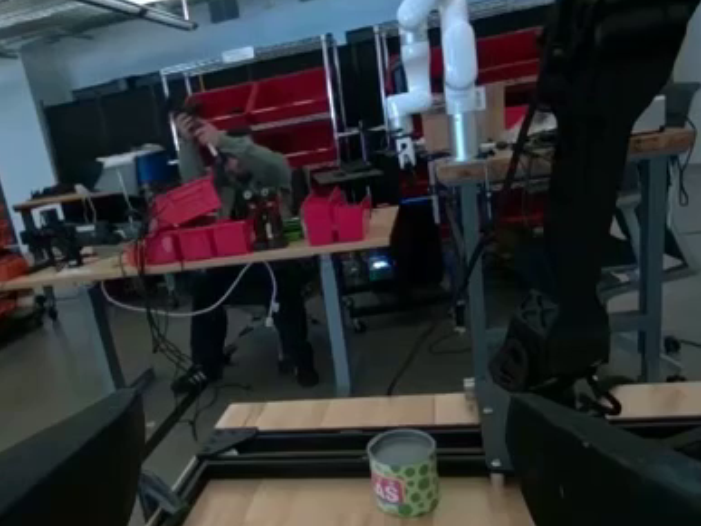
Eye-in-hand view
Width-wise, the green can comes in at 61 millimetres.
